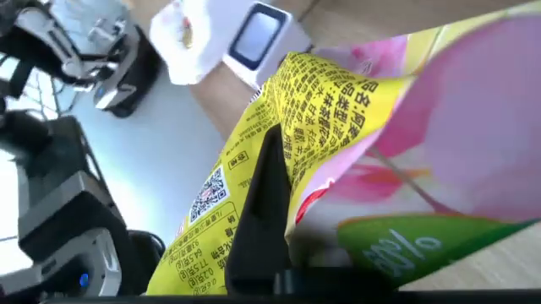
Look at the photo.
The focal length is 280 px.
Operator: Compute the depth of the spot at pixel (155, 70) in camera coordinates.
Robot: Approximately 2051 mm.
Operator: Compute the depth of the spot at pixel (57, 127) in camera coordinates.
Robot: Approximately 562 mm.
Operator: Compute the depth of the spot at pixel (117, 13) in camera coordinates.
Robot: Approximately 2556 mm.
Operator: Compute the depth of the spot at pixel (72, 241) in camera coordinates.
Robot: Approximately 434 mm.
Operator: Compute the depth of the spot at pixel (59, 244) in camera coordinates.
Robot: Approximately 482 mm.
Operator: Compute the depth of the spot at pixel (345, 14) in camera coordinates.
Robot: Approximately 411 mm.
